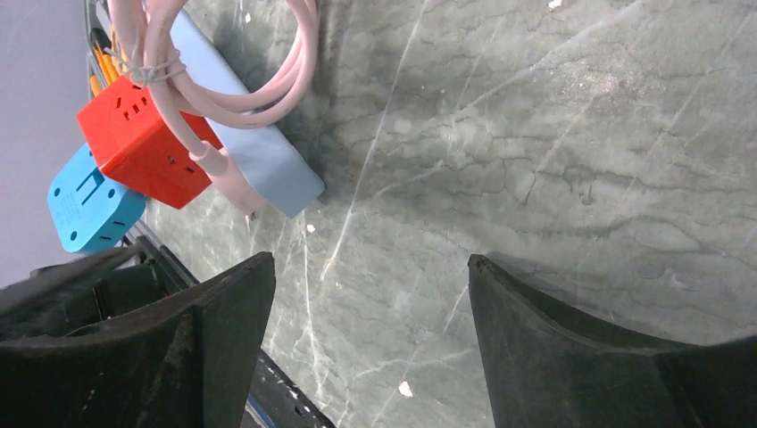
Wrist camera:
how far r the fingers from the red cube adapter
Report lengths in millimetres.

Approx. 151 mm

